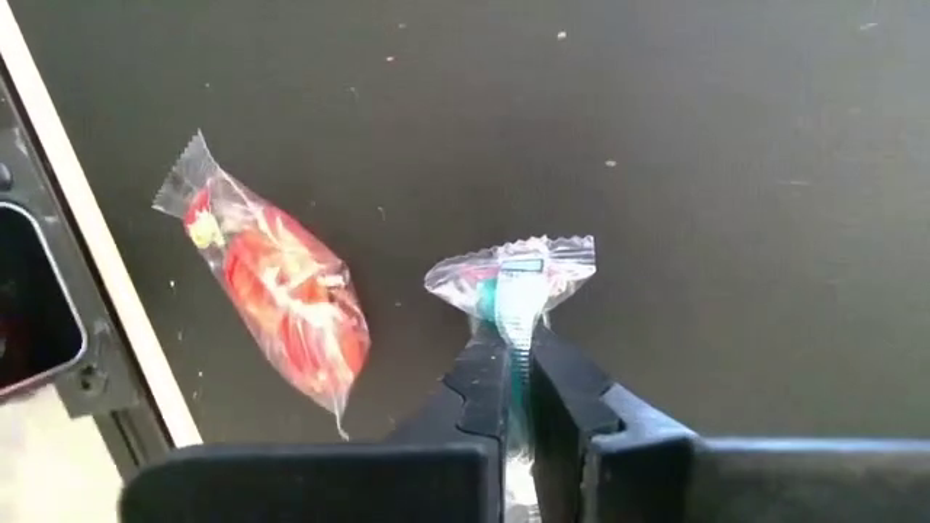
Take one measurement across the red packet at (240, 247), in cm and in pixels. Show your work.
True size: about 7.1 cm
Edges: (169, 176), (361, 368)
Size in the image = sqrt((361 - 169)^2 + (368 - 176)^2) = 272 px
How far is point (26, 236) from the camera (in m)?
0.115
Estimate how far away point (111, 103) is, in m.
0.120
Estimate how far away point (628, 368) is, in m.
0.119
